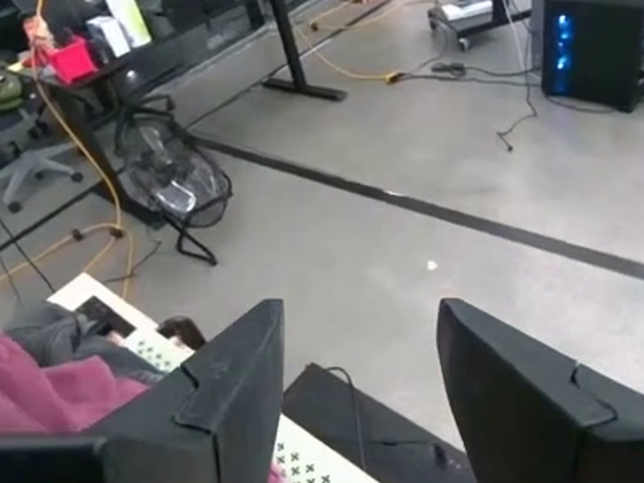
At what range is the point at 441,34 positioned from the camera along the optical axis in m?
3.558

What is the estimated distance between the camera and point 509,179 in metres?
2.207

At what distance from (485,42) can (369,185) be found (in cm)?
156.5

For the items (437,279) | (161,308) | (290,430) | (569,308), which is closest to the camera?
(290,430)

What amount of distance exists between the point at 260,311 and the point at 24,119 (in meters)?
3.417

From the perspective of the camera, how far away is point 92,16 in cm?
226.1

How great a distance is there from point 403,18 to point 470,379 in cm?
432.0

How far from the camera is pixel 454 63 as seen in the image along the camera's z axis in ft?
10.448

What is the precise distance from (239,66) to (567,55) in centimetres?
241.7

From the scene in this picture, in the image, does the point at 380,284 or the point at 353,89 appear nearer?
the point at 380,284

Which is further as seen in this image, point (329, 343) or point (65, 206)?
point (65, 206)

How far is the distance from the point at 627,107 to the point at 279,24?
2.005m

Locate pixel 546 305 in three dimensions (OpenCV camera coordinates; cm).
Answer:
(71.7, 20.2, 166.7)

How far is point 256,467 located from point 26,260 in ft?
9.694

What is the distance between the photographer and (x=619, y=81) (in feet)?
7.706

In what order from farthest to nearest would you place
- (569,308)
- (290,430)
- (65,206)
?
(65,206)
(569,308)
(290,430)

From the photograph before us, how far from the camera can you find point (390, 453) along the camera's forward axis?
79.6 centimetres

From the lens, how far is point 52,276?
8.098ft

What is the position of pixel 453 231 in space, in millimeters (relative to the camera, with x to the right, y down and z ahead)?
(517, -42, 2054)

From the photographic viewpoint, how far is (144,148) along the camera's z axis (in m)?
2.250

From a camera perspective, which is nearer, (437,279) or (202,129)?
(437,279)

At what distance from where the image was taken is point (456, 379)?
0.094 metres

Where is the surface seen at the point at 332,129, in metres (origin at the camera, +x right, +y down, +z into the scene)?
(0.060, -0.632, 2.925)
